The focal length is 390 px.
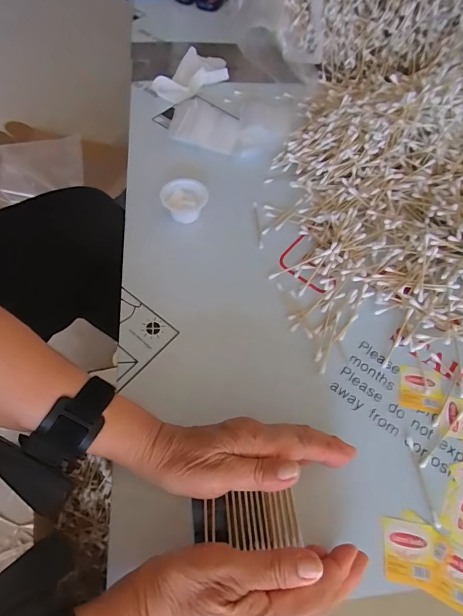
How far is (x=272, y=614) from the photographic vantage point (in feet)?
0.74

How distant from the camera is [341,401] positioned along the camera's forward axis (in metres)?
0.37

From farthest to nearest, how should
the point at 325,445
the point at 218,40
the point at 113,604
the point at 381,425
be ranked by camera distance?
the point at 218,40 → the point at 381,425 → the point at 325,445 → the point at 113,604

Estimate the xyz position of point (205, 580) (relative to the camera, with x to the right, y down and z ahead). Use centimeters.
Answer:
(-1.5, 16.0, 22.8)

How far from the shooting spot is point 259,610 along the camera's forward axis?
0.23 metres

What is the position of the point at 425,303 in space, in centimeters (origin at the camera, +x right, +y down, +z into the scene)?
(20.4, -0.5, 40.9)

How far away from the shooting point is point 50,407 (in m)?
0.26

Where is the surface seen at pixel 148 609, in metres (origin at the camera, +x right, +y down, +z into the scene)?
(-0.048, 0.175, 0.225)

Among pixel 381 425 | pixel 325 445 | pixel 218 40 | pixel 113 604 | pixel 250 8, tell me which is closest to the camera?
pixel 113 604

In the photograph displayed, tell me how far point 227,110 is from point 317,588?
1.859 ft

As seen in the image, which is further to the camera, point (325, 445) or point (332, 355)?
point (332, 355)

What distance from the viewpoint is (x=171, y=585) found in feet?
0.75

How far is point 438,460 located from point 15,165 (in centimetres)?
106.3

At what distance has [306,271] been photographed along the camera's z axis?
1.435 ft

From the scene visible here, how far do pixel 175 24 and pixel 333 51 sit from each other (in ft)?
1.10

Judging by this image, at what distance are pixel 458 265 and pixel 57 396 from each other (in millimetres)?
410

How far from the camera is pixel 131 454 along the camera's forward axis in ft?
0.89

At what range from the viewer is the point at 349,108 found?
1.625 ft

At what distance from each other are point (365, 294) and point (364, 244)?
0.205ft

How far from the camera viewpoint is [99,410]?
0.27 meters

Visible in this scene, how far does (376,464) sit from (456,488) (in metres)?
0.07

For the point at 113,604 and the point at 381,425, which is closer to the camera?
the point at 113,604

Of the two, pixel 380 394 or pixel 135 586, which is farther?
pixel 380 394
